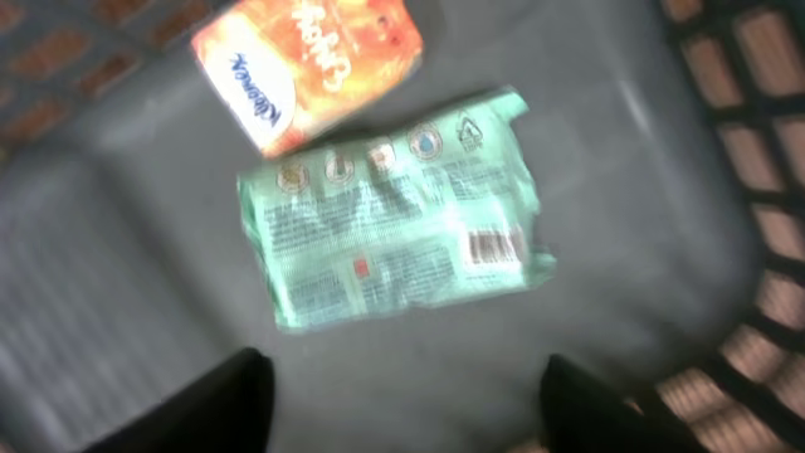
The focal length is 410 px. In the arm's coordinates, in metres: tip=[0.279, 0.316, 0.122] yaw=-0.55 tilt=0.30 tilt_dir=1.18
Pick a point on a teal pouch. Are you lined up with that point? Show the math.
Teal pouch: at (390, 218)
Going straight down, the gripper lands at: (411, 277)
Error right in the picture ≈ -0.008 m
Error up in the picture ≈ 0.025 m
Picture right, in the arm's axes = (cos(yaw), sin(yaw)) = (cos(-0.55), sin(-0.55)) = (0.853, -0.523)
Picture up, in the arm's axes = (-sin(yaw), cos(yaw)) = (0.523, 0.853)
Move = error right × picture right + error up × picture up = -0.008 × (0.853, -0.523) + 0.025 × (0.523, 0.853) = (0.006, 0.026) m
New position = tip + move = (0.279, 0.316) + (0.006, 0.026) = (0.285, 0.342) m
Distance to move = √(0.006² + 0.026²) = 0.027 m
Lined up (within 0.02 m)? 0.027 ≥ 0.02, so no
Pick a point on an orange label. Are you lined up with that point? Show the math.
Orange label: at (303, 58)
Going straight down, the gripper lands at: (411, 277)
Error right in the picture ≈ -0.041 m
Error up in the picture ≈ 0.086 m
Picture right, in the arm's axes = (cos(yaw), sin(yaw)) = (cos(-0.55), sin(-0.55)) = (0.853, -0.523)
Picture up, in the arm's axes = (-sin(yaw), cos(yaw)) = (0.523, 0.853)
Move = error right × picture right + error up × picture up = -0.041 × (0.853, -0.523) + 0.086 × (0.523, 0.853) = (0.010, 0.095) m
New position = tip + move = (0.279, 0.316) + (0.010, 0.095) = (0.289, 0.411) m
Distance to move = √(0.010² + 0.095²) = 0.096 m
Lined up (within 0.02 m)? 0.096 ≥ 0.02, so no
